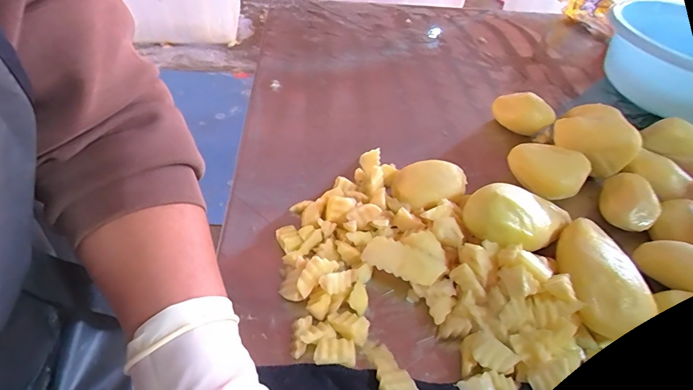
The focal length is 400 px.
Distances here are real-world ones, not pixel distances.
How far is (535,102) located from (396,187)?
217 millimetres

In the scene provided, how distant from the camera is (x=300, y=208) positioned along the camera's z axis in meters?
0.40

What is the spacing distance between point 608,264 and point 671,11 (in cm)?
55.8

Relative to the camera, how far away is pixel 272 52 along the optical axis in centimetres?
74.3

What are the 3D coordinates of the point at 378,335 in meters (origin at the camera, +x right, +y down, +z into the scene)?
(0.026, 0.114, 0.322)

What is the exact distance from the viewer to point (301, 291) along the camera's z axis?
0.32 m

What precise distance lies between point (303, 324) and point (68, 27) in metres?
0.24

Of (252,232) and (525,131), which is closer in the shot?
(252,232)

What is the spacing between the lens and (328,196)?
401 millimetres

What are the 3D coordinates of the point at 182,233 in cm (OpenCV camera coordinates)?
(-9.7, 2.3, 23.3)

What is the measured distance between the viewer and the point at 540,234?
0.35 meters

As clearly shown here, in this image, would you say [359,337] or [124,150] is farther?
[359,337]

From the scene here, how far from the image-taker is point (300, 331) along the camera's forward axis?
1.006ft

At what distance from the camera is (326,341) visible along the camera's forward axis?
302 millimetres

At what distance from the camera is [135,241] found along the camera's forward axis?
21.8 cm

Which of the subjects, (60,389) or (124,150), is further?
(60,389)

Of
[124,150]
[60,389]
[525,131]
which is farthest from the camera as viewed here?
[525,131]

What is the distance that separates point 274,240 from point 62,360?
177mm

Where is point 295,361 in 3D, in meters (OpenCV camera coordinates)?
(-0.038, 0.126, 0.298)

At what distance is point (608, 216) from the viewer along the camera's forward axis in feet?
1.33

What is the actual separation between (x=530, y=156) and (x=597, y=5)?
0.47 metres

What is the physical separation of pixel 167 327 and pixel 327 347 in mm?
135

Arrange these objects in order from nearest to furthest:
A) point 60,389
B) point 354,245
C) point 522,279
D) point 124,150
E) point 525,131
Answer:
point 124,150 < point 60,389 < point 522,279 < point 354,245 < point 525,131
